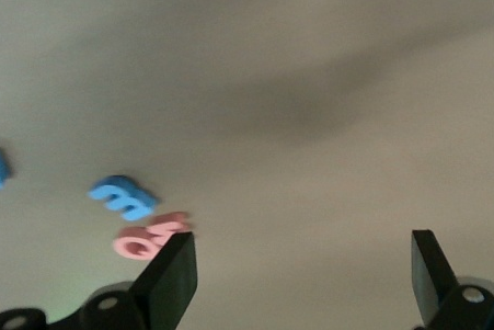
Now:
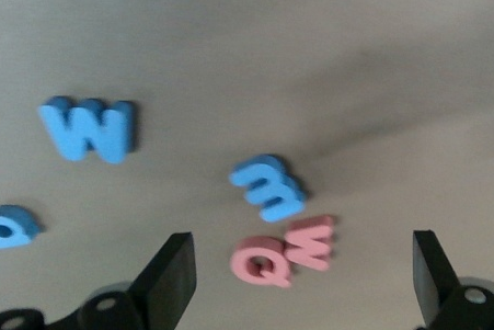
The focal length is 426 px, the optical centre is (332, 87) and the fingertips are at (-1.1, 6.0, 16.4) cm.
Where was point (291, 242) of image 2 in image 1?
[153, 232]
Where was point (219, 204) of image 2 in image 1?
[91, 209]
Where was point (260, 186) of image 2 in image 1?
[113, 199]
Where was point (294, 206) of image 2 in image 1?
[145, 210]
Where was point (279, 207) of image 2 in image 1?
[135, 211]
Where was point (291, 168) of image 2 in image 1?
[140, 184]
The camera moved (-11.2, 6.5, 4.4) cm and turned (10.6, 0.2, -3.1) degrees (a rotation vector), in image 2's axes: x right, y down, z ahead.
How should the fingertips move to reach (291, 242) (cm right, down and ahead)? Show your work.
Same point in image 1: (153, 232)
Lens distortion: small
Without the rotation = (153, 232) rotated by (-10.6, -0.2, 3.1) degrees = (126, 316)
Parallax in x = 126 - 291 = -165 px
Pixels from centre = 126 - 332 = -206 px
Depth = (focal length * move right - pixels from centre * move ahead) / parallax = (426 * (-11.2) - (-206) * 4.4) / (-165) = (-4771.2 - (-906.4)) / (-165) = -3864.8 / (-165) = 23.4 cm
Right of the camera = (x - centre x) * depth / focal length = (291 - 332) * 23.4 / 426 = -2.3 cm
Down from the camera = (y - centre y) * depth / focal length = (242 - 87) * 23.4 / 426 = 8.5 cm
Offset = (right, down, depth) - fingertips = (-2.3, 8.5, 23.4) - (-1.1, 6.0, 16.4) = (-1.2, 2.5, 7.0) cm
Between the fingers? no
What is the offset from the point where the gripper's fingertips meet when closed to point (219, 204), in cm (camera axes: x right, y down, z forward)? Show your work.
Same point in image 1: (91, 209)
Lens distortion: small
Without the rotation = (91, 209) rotated by (-10.6, -0.2, 3.1) degrees = (63, 286)
Parallax in x = 63 - 219 = -156 px
Pixels from centre = 63 - 332 = -269 px
Depth = (focal length * move right - pixels from centre * move ahead) / parallax = (426 * (-11.2) - (-269) * 4.4) / (-156) = (-4771.2 - (-1183.6)) / (-156) = -3587.6 / (-156) = 23.0 cm
Right of the camera = (x - centre x) * depth / focal length = (219 - 332) * 23.0 / 426 = -6.1 cm
Down from the camera = (y - centre y) * depth / focal length = (204 - 87) * 23.0 / 426 = 6.3 cm
Offset = (right, down, depth) - fingertips = (-6.1, 6.3, 23.0) - (-1.1, 6.0, 16.4) = (-5.0, 0.3, 6.6) cm
Between the fingers? no
